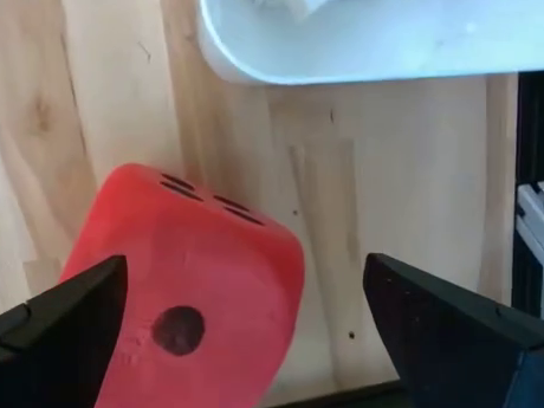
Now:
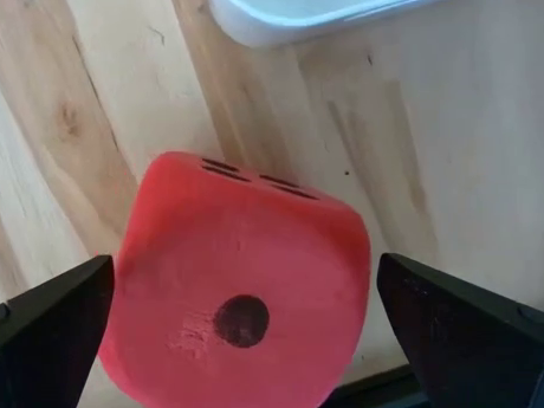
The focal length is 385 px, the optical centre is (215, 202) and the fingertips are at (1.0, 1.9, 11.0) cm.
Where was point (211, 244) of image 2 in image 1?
[160, 258]
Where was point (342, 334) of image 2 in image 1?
[270, 353]
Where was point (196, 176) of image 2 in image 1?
[154, 191]
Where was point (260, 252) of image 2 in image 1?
[204, 273]
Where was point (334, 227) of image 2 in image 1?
[276, 254]
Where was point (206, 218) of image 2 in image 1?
[159, 233]
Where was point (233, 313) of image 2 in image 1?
[171, 322]
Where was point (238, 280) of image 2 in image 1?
[180, 292]
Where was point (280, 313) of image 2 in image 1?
[216, 327]
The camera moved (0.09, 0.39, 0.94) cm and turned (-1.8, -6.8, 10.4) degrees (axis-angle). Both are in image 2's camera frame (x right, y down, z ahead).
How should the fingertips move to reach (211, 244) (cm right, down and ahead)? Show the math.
In image 1: (160, 258)
Lens distortion: small
Corrected for the turn = (160, 258) rotated by (1.8, 6.8, -10.4) degrees = (216, 250)
Shift in y = 250 - 244 = 6 px, too small to triangulate
Depth by eye: about 10.6 cm
Right of the camera = (x - centre x) * depth / focal length = (211 - 215) * 10.6 / 385 = -0.1 cm
Down from the camera = (y - centre y) * depth / focal length = (244 - 202) * 10.6 / 385 = 1.2 cm
Offset = (right, down, depth) - fingertips = (-0.1, 1.2, 10.6) - (1.0, 1.9, 11.0) = (-1.1, -0.7, -0.4) cm
Is that point where the fingertips would close? yes
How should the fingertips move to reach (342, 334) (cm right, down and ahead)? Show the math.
In image 1: (270, 353)
Lens distortion: small
Corrected for the turn = (270, 353) rotated by (1.8, 6.8, -10.4) degrees = (343, 327)
Shift in y = 327 - 334 = -7 px, too small to triangulate
Depth by eye: about 11.1 cm
Right of the camera = (x - centre x) * depth / focal length = (342 - 215) * 11.1 / 385 = 3.7 cm
Down from the camera = (y - centre y) * depth / focal length = (334 - 202) * 11.1 / 385 = 3.8 cm
Offset = (right, down, depth) - fingertips = (3.7, 3.8, 11.1) - (1.0, 1.9, 11.0) = (2.7, 1.9, 0.1) cm
Is that point where the fingertips would close? no
